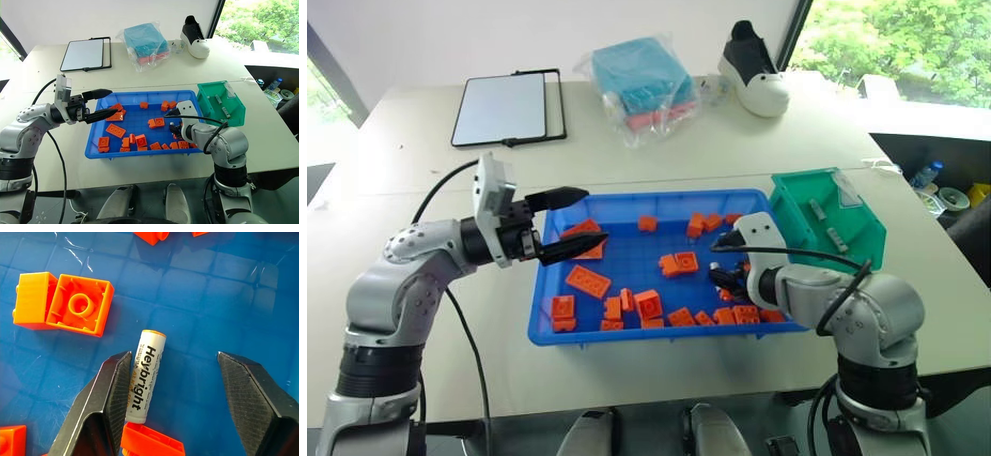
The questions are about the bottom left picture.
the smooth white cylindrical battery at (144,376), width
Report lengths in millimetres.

approximately 13 mm

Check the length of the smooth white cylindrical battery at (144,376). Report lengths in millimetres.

approximately 50 mm

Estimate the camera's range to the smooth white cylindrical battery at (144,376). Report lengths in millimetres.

approximately 99 mm

